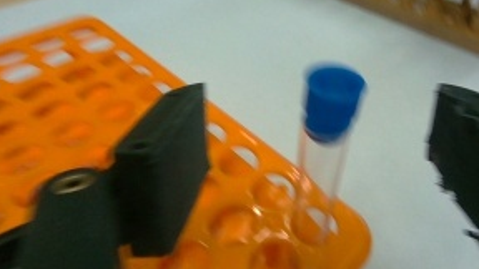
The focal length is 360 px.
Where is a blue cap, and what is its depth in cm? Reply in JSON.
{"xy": [336, 83], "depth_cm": 10.0}
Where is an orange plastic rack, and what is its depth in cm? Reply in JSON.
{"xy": [42, 97], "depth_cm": 19.0}
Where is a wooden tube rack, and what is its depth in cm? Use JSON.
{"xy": [463, 22], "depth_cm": 35.3}
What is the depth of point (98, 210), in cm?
6.0
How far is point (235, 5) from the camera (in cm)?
38.6
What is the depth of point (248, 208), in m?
0.14
